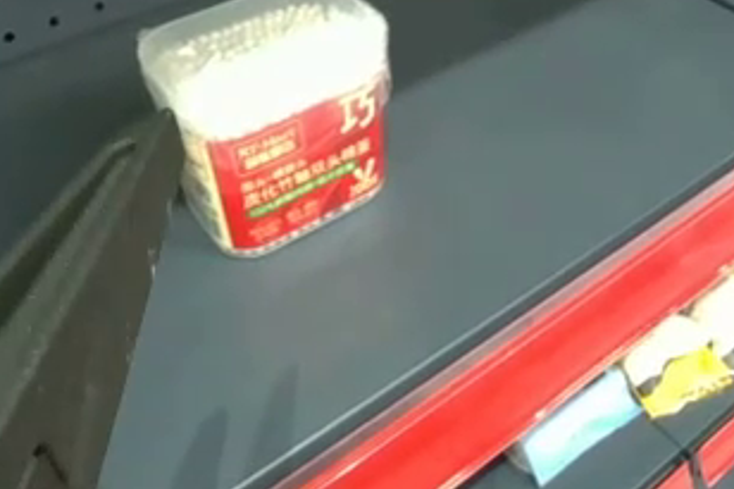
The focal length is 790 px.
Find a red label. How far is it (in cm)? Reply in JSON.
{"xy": [301, 168], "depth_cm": 32.2}
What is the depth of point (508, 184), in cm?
36.6
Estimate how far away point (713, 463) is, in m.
0.734
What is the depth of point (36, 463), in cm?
8.3
